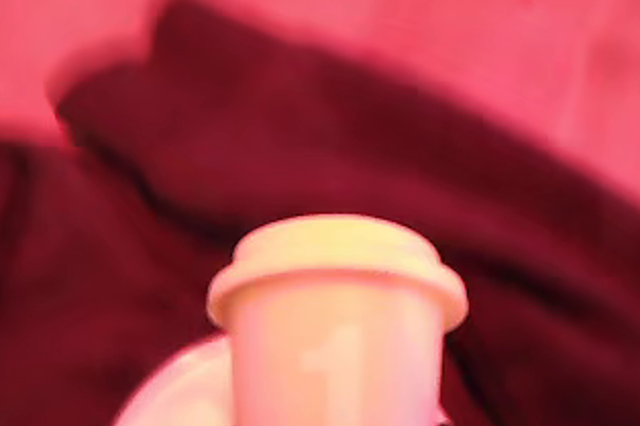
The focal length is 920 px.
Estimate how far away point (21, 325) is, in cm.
29.5
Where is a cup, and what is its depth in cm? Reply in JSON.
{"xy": [335, 306], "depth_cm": 12.0}
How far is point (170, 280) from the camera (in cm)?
30.2
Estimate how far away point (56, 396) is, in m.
0.277
